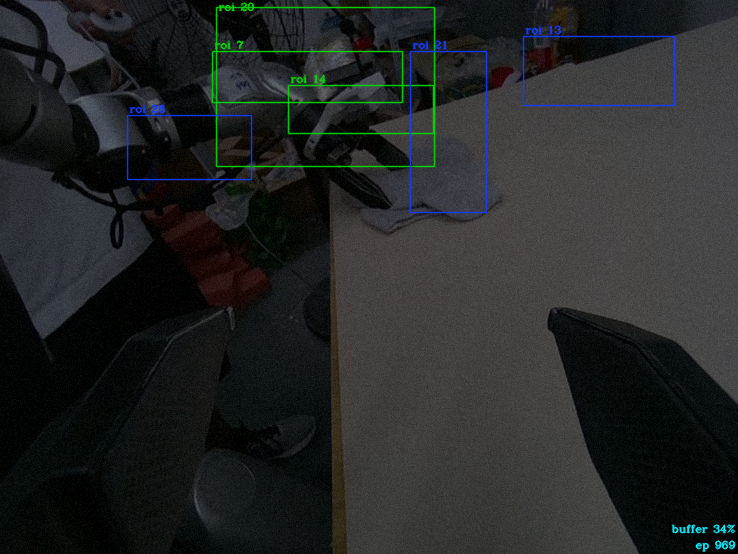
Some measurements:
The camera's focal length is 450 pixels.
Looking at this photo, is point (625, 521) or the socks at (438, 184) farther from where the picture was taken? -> the socks at (438, 184)
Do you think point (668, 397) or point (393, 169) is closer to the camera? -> point (668, 397)
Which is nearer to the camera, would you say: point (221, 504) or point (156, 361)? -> point (156, 361)
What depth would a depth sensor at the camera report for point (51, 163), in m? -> 0.351 meters
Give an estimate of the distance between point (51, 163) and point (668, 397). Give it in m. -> 0.424 meters
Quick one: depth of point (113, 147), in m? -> 0.371 meters
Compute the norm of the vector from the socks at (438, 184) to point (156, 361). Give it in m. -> 0.435 meters
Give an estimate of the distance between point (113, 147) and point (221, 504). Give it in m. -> 0.309 meters
